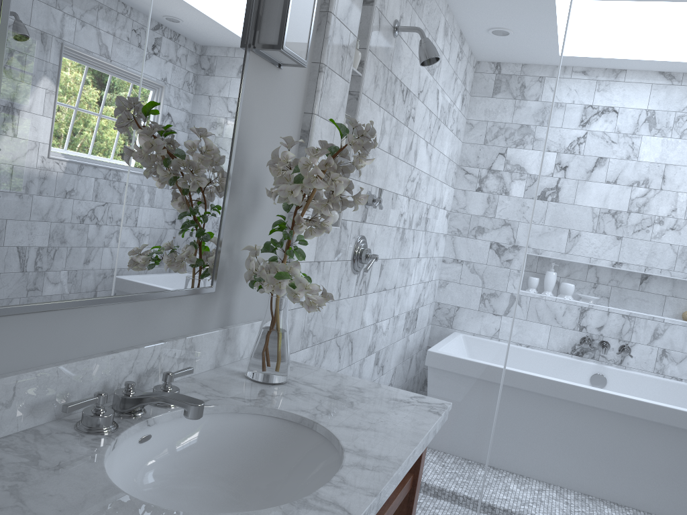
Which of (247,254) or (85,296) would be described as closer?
(85,296)

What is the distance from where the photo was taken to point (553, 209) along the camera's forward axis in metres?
5.93

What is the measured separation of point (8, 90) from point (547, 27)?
614cm

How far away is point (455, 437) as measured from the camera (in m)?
4.79

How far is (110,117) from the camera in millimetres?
1131

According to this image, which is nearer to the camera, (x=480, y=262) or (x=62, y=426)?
(x=62, y=426)

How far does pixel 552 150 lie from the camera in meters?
6.17

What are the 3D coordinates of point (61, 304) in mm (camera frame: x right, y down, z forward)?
(-520, 87, 1096)

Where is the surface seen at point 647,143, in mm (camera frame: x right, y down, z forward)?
(2986, -1118, 5852)

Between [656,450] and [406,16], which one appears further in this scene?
[406,16]

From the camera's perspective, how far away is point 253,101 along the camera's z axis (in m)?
1.64

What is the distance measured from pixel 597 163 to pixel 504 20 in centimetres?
178

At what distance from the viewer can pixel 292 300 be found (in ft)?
4.86

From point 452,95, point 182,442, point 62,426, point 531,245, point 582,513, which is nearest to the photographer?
point 62,426

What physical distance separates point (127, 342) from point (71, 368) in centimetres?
18

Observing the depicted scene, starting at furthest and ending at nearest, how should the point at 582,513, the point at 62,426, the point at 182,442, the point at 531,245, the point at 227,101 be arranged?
the point at 531,245 > the point at 582,513 > the point at 227,101 > the point at 182,442 > the point at 62,426

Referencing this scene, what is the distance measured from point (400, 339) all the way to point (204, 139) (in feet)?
13.6

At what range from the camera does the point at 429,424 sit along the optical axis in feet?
4.84

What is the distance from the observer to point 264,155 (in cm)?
174

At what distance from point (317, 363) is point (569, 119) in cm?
380

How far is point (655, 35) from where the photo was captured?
19.8 ft

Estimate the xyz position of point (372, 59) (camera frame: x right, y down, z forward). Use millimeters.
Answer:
(270, -1876, 5631)
